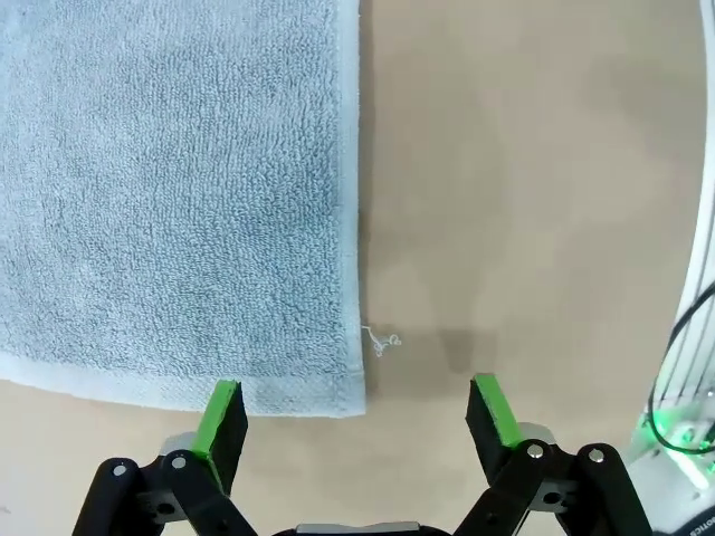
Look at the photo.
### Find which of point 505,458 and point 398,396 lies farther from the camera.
point 398,396

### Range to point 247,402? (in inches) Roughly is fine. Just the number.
6

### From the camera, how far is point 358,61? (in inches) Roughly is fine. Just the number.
5

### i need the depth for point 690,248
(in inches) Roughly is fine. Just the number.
5

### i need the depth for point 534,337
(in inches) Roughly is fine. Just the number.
6

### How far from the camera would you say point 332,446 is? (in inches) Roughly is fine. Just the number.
7

